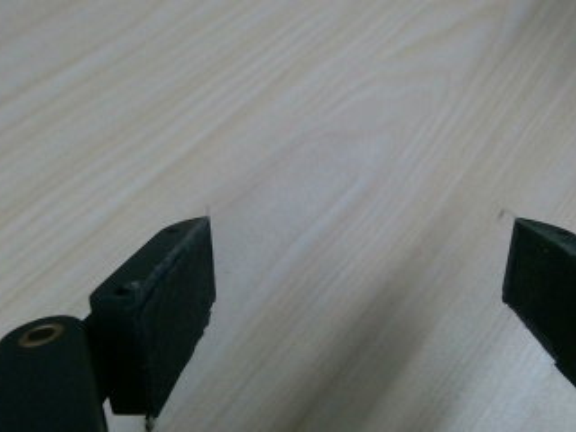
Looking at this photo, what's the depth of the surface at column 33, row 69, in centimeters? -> 19.0
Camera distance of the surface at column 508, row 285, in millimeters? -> 92
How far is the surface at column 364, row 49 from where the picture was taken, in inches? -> 7.1
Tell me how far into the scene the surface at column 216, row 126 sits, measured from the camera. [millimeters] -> 169
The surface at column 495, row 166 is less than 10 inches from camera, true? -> yes
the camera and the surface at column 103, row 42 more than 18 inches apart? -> no
